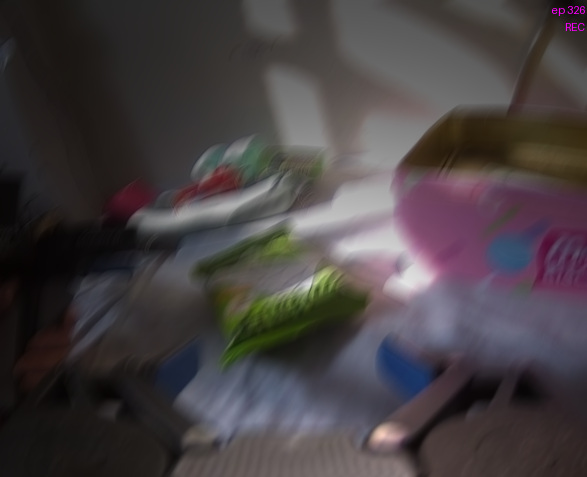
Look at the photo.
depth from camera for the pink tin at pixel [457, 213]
170 millimeters
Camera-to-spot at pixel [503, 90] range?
358 millimeters
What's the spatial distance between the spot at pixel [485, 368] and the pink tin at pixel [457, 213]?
89 millimeters
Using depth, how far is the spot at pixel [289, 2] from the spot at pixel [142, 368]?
521 millimeters
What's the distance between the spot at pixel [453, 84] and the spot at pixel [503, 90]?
80 millimeters
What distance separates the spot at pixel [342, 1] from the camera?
376 millimeters
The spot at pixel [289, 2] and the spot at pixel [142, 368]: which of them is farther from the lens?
the spot at pixel [289, 2]
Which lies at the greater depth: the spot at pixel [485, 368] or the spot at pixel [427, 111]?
the spot at pixel [427, 111]
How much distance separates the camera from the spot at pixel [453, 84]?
389 millimeters
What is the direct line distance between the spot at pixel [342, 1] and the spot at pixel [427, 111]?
212 millimeters
